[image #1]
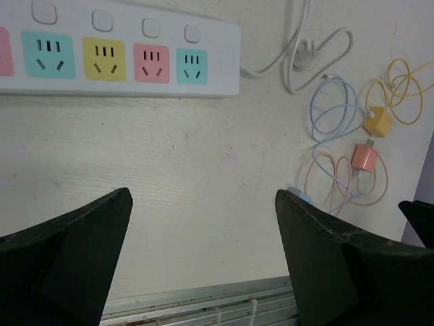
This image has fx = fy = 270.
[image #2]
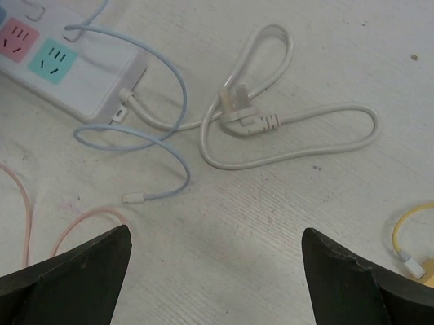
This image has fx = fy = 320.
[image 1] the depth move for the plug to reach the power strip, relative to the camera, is closer
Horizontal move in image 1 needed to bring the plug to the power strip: left.
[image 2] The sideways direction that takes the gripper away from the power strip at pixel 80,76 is right.
